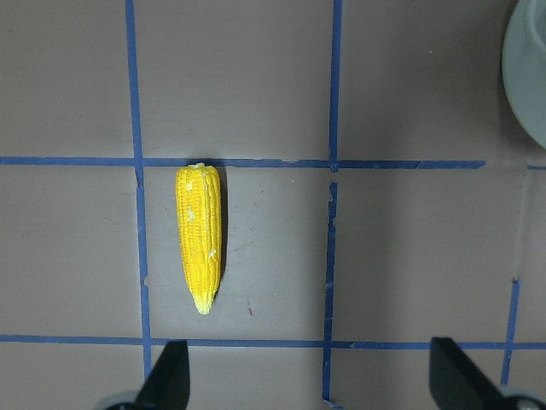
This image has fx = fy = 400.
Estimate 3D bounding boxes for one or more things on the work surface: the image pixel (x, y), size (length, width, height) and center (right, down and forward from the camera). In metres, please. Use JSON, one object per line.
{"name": "yellow corn cob", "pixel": [197, 187], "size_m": [0.155, 0.042, 0.041], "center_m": [-0.072, 0.035, 0.418]}

